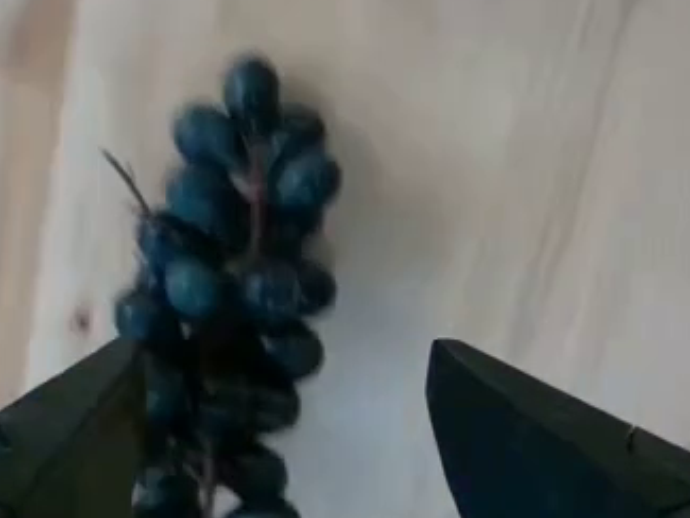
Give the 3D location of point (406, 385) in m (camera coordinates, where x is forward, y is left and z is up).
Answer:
(0.218, -0.018, -0.039)

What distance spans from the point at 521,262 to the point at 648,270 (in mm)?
35

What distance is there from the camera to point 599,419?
8.4 cm

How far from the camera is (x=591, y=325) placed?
8.40 inches

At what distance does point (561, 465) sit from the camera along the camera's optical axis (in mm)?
76

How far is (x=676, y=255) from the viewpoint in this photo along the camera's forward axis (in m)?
0.209

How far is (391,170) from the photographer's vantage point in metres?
0.206

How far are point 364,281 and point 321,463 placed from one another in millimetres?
62

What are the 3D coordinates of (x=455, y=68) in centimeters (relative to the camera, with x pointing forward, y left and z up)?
(20.0, -3.0, 5.4)

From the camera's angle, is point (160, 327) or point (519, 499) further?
point (160, 327)

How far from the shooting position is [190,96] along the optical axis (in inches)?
7.94

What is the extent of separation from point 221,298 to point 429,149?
0.246 feet

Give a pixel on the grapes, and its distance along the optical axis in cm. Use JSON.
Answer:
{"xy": [223, 323], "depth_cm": 18.1}

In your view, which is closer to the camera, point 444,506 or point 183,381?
point 183,381

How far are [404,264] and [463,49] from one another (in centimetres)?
6.3

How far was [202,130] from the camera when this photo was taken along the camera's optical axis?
18.4 centimetres

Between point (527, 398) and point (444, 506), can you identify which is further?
point (444, 506)

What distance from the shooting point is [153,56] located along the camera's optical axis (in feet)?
0.654
